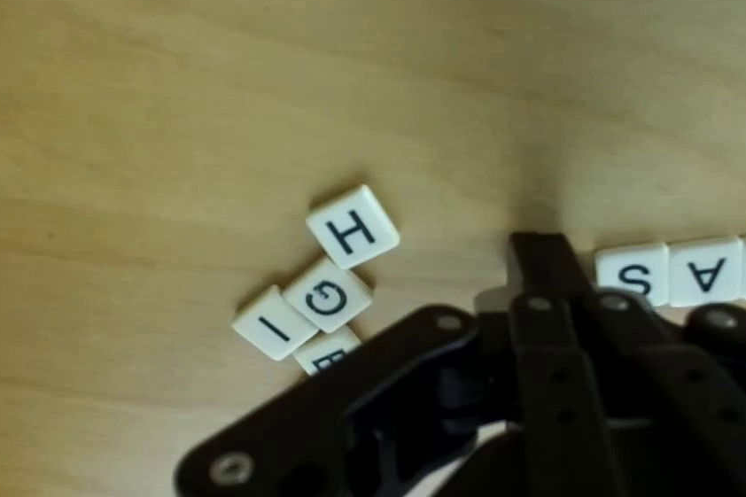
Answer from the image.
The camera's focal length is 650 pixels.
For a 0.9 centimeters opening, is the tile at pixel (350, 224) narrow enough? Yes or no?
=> no
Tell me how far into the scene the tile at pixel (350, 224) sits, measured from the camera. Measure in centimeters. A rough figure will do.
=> 17
